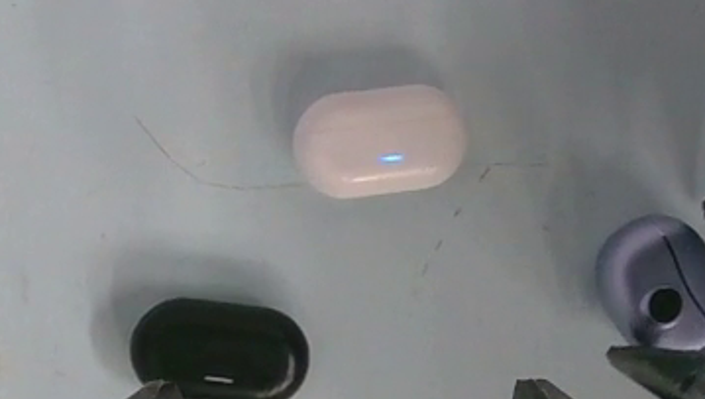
Guess how far point (698, 101) is from the lens. Tell me briefly. Answer: Around 0.366 m.
Looking at this photo, what's the depth of point (12, 71)? Tell me briefly. Answer: That's 0.321 m.
The white case seen at (378, 140) — depth? Tell me briefly. Answer: It's roughly 0.318 m from the lens.
Report the point-to-point distance between point (16, 132) and the black case seen at (220, 350). Tell me briefly. Answer: Just about 0.112 m.
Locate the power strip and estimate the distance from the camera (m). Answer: I can't find the power strip in this picture.
